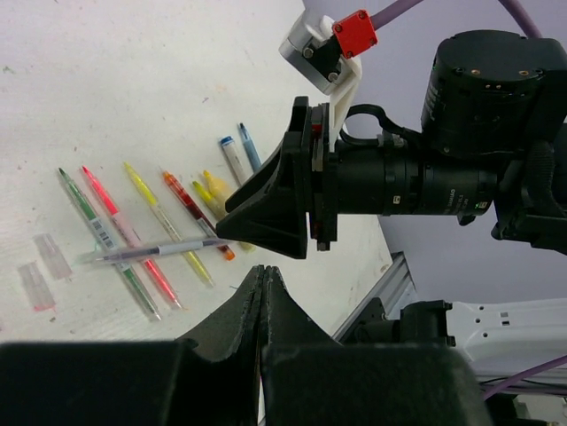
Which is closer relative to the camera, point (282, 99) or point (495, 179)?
point (495, 179)

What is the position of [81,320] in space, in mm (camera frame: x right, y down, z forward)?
(-154, 78, 254)

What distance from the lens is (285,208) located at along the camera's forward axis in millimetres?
255

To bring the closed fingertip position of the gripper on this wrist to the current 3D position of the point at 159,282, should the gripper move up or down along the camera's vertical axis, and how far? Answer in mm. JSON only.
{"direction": "down", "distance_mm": 36}

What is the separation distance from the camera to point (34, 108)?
0.863ft

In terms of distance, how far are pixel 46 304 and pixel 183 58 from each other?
0.984ft

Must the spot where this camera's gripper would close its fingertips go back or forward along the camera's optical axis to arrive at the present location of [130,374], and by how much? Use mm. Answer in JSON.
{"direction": "back", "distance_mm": 117}

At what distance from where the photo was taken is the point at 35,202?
249 millimetres

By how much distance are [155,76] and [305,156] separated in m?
0.241

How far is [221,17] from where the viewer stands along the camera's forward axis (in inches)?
18.85

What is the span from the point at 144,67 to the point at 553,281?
2.515 ft

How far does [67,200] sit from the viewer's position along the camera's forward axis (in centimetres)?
26.6

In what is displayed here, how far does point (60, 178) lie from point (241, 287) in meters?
0.226

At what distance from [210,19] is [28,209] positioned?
345 mm

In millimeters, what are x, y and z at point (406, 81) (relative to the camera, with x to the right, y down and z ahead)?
(236, -270, 691)

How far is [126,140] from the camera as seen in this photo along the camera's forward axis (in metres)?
0.319

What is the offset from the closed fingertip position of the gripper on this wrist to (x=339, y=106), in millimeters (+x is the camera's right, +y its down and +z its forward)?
(39, -90, 59)

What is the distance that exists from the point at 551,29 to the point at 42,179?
739 mm

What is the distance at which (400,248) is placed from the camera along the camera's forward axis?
30.93 inches

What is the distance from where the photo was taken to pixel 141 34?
36.1 centimetres

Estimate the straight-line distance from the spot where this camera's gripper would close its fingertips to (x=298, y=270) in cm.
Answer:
33.2

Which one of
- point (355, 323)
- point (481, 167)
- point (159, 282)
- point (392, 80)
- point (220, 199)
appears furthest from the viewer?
point (392, 80)

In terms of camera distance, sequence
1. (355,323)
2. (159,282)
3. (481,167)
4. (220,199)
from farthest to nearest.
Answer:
1. (355,323)
2. (220,199)
3. (159,282)
4. (481,167)

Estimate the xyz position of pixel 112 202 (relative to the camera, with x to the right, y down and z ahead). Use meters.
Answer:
(-0.150, -0.011, 0.293)

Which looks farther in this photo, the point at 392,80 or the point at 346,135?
the point at 392,80

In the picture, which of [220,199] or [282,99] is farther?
[282,99]

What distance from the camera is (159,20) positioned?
387 millimetres
